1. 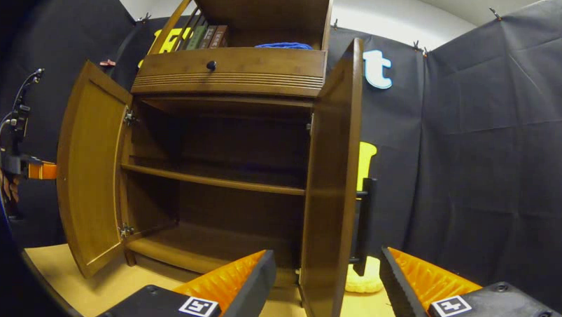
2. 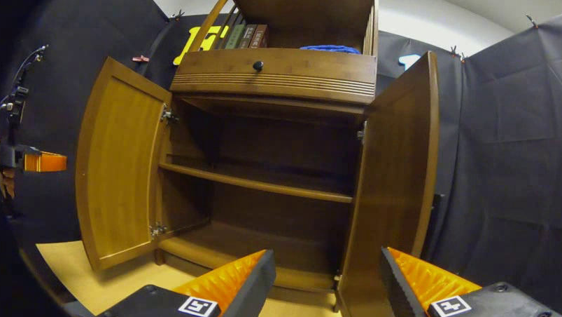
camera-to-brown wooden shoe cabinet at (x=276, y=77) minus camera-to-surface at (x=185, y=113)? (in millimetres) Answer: Around -135mm.
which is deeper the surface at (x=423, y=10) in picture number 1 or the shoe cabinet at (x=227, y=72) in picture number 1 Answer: The surface at (x=423, y=10) in picture number 1.
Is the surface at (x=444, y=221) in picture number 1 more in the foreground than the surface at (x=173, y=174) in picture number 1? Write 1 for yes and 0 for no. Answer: 0
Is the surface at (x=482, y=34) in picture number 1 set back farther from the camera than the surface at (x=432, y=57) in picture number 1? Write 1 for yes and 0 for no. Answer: 0
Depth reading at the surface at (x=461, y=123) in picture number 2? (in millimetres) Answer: Around 932mm.
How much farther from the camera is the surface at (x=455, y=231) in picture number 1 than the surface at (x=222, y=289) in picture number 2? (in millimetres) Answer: 638mm.
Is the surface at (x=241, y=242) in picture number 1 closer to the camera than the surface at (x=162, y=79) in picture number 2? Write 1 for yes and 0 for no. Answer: 1
